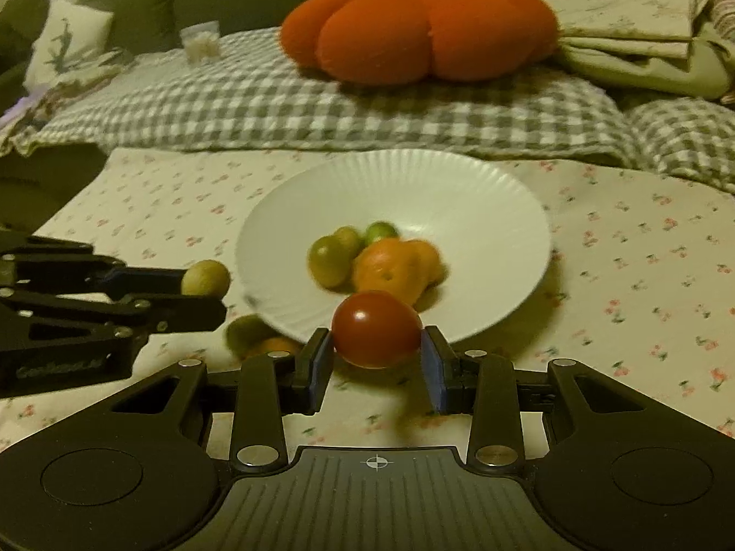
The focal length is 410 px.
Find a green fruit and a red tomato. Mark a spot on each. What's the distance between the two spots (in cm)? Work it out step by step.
Green fruit: at (327, 256), depth ≈ 25.1 cm
Red tomato: at (376, 330), depth ≈ 13.6 cm
Gap in the image plane ≈ 3.7 cm
Depth gap = 25.1 − 13.6 = 11.5 cm
Straight-line distance = √(gap in the image plane² + depth gap²) = √(3.7² + 11.5²) = 12.1 cm
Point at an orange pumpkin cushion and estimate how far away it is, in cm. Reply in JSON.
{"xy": [464, 30], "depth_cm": 36.9}
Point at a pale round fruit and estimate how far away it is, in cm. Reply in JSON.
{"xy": [209, 279], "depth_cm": 18.3}
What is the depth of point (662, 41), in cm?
39.4
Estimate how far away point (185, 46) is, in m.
0.618
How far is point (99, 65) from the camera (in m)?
0.833
